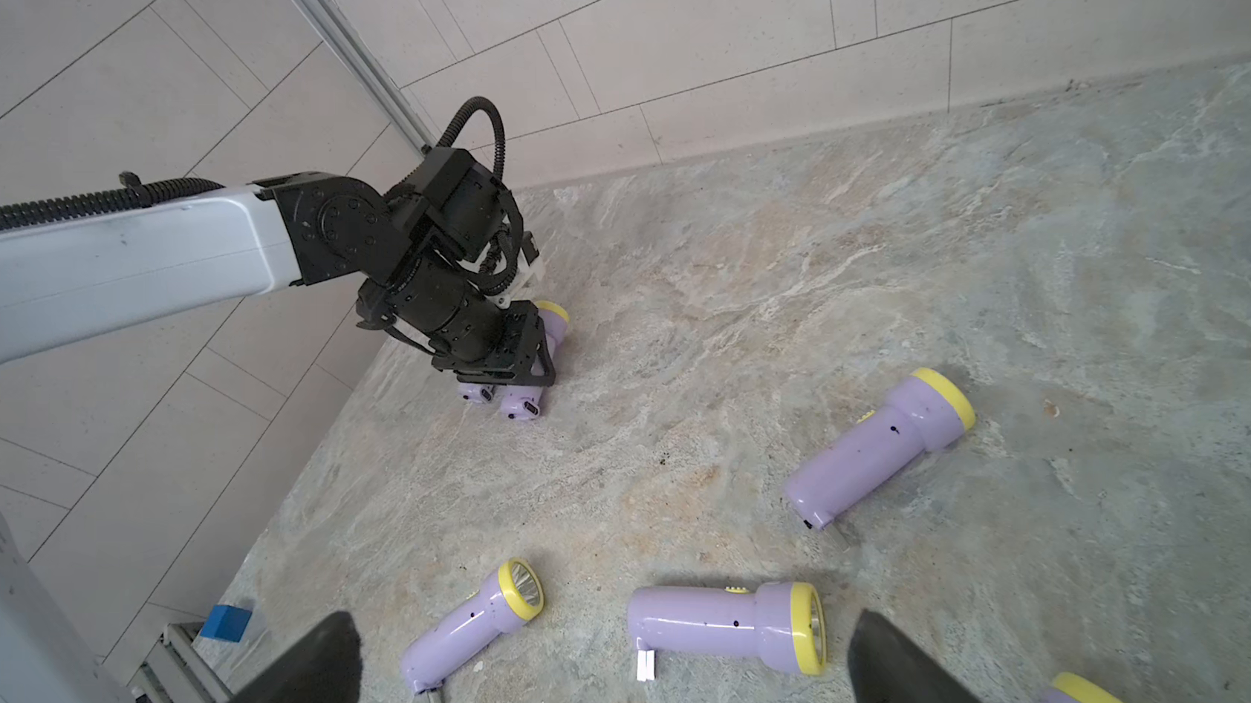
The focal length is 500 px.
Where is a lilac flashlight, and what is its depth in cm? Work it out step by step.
Position in the image: (923, 419)
Endpoints: (799, 514), (957, 388)
Size in the image = √((957 - 799)² + (514 - 388)²) = 202 px
Physical size ≈ 12.3 cm
Distance from the camera = focal length · physical size / size in the image = 500 · 12.3 / 202 = 30.4 cm
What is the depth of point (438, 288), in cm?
39.5
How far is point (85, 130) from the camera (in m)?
0.55
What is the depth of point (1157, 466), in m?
0.28
